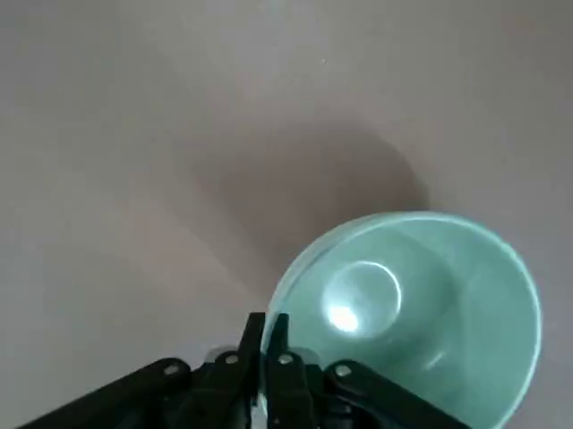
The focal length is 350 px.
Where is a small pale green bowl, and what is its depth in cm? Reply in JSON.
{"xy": [423, 297], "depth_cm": 17.4}
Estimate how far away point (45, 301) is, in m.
0.227
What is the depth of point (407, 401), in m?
0.089
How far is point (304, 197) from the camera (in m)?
0.195
